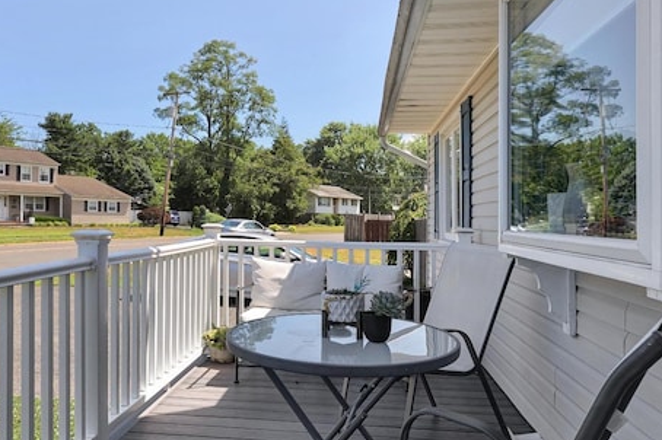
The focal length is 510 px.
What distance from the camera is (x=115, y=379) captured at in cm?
265

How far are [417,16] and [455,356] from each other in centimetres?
204

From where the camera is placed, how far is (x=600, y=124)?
1578mm

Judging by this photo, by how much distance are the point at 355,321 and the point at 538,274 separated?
0.83 meters

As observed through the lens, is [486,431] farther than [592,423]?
Yes

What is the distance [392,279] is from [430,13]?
189cm

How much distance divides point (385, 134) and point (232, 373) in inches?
181

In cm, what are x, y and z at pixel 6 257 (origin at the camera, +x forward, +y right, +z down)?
(1538, -1020, 117)

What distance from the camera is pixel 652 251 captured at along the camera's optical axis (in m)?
1.13

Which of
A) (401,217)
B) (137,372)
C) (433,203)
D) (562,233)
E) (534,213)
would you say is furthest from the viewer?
(401,217)

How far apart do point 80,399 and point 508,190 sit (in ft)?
7.22

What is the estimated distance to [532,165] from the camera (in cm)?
219

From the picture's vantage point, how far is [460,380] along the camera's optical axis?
3771 mm

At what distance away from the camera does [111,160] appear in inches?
1752

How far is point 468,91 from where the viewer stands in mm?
4905

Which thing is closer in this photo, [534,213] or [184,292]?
[534,213]

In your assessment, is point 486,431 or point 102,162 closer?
point 486,431

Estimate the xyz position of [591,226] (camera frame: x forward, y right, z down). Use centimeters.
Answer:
(157, 76, 2)

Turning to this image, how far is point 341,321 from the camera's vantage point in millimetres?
2351

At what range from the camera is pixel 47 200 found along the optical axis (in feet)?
118

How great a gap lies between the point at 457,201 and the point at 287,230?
25.7 metres

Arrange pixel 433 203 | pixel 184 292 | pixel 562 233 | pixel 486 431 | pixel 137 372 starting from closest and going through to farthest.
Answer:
pixel 486 431
pixel 562 233
pixel 137 372
pixel 184 292
pixel 433 203

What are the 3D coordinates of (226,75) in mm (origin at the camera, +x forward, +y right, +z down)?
(34610, -7166, -9913)
